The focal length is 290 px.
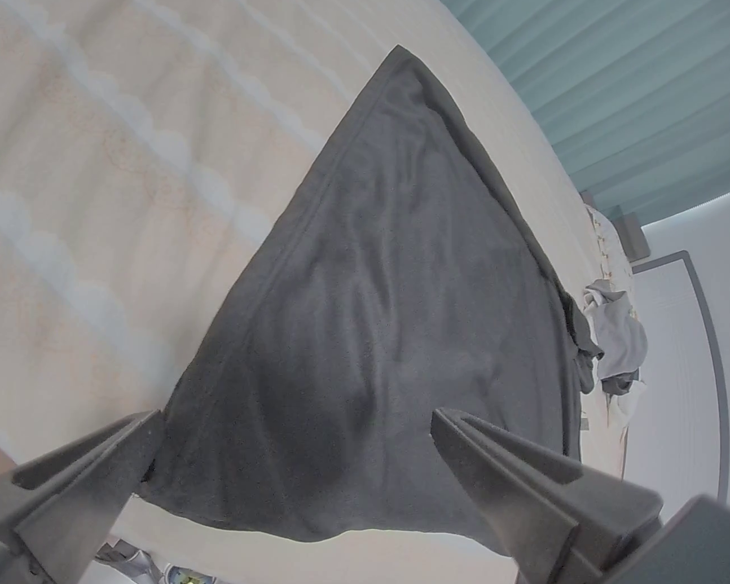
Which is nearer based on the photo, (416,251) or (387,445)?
(387,445)

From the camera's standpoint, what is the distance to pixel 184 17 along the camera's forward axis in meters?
0.12

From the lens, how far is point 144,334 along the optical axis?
0.09 m

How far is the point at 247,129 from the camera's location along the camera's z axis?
0.14 metres

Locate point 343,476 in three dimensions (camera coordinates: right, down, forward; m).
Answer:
(-0.007, 0.087, 0.127)

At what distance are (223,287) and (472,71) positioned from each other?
28.03 inches

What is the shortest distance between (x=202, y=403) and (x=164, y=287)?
1.90 inches

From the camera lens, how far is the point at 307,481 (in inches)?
4.51

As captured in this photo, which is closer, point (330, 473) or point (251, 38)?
point (330, 473)

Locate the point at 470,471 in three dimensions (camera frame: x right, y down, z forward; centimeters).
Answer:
(3.2, 5.1, 7.7)

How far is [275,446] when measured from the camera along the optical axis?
11.0cm

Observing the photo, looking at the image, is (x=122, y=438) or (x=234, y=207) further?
(x=234, y=207)

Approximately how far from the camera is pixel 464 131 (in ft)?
0.97

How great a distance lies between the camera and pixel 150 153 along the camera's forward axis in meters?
0.10

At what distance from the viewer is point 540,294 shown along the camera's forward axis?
36.0cm

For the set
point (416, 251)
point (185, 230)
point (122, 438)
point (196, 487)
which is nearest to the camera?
point (122, 438)

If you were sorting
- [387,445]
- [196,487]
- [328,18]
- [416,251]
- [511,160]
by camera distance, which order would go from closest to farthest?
[196,487] → [387,445] → [416,251] → [328,18] → [511,160]

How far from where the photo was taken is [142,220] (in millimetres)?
95

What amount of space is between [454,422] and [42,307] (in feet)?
0.48

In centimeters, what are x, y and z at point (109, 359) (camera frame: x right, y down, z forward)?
(-9.0, 2.7, 7.9)

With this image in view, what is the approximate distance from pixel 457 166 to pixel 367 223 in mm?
162

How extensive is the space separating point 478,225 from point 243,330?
24.2cm

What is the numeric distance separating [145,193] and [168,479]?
11.5 centimetres
